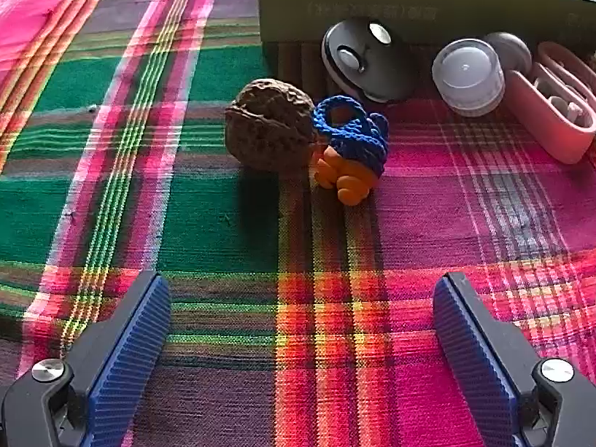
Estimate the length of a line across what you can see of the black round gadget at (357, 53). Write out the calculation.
True span ~ 4.1 cm
Edge pixels: (328, 29), (409, 97)
Apparent span = sqrt((409 - 328)**2 + (97 - 29)**2) = 106 px
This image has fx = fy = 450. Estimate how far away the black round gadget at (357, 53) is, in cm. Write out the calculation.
Distance from the camera = focal length * true span / apparent span = 450 * 4.1 / 106 = 17.4 cm
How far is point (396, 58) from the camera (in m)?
0.168
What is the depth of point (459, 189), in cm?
14.8
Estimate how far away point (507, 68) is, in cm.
17.6
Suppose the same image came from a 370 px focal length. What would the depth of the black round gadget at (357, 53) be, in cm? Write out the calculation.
Distance from the camera = focal length * true span / apparent span = 370 * 4.1 / 106 = 14.3 cm
